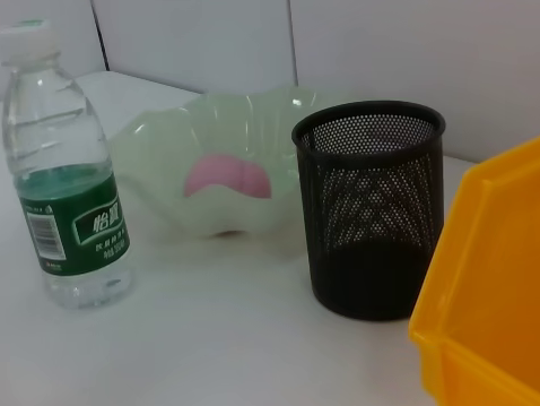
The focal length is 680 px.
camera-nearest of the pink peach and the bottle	the bottle
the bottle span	17.7cm
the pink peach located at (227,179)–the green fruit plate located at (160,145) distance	12.5cm
